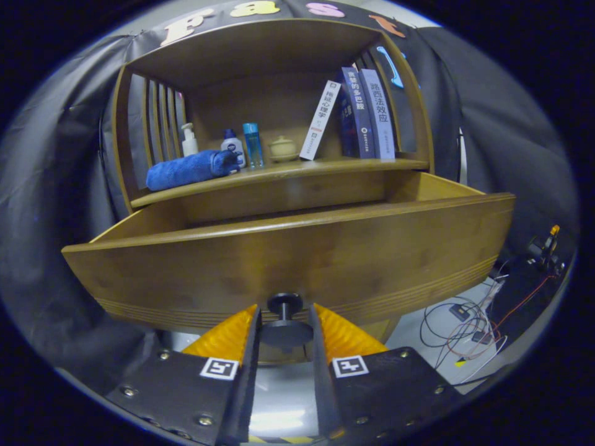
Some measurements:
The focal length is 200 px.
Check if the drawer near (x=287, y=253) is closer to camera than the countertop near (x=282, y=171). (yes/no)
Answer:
Yes.
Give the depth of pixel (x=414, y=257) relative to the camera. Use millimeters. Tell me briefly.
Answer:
Depth: 138 mm.
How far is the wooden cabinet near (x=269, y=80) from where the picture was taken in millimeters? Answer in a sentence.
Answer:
Its depth is about 487 mm.
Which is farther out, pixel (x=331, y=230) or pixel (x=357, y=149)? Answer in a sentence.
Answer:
Pixel (x=357, y=149) is the more distant one.
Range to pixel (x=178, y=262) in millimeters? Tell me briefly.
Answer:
Looks like 128 mm.
